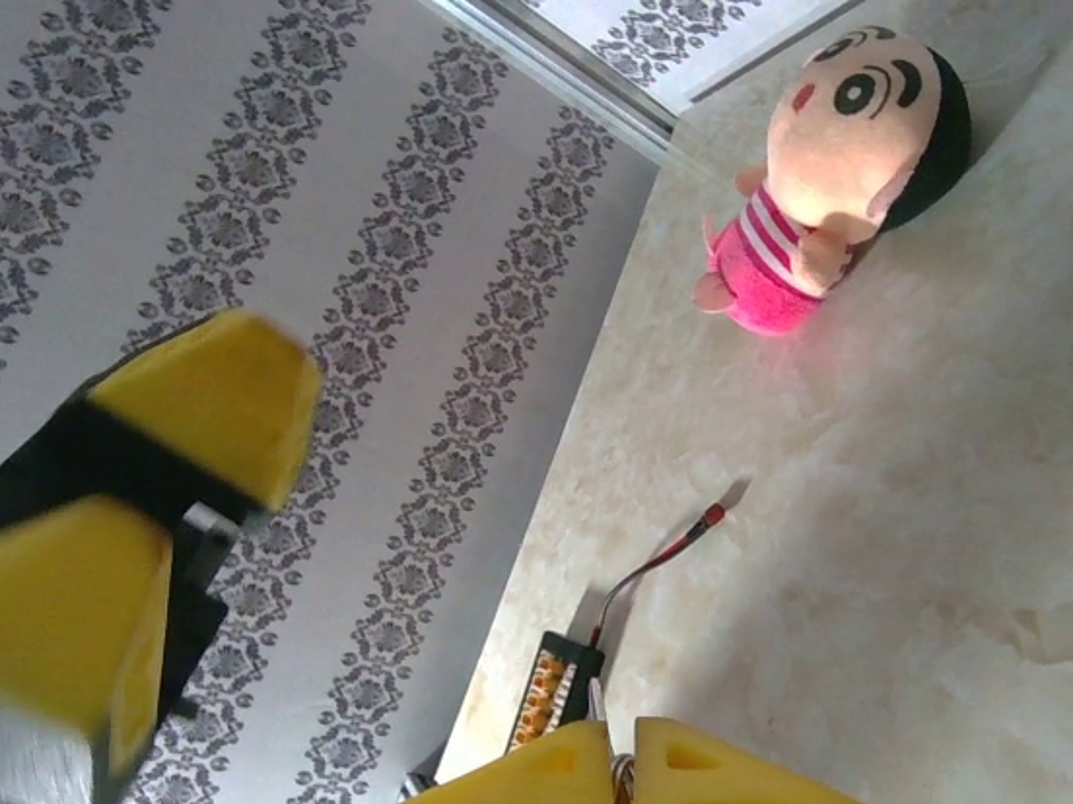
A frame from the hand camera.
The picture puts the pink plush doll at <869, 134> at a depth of 14.9 in.
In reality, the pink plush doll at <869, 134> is 3.4 in wide.
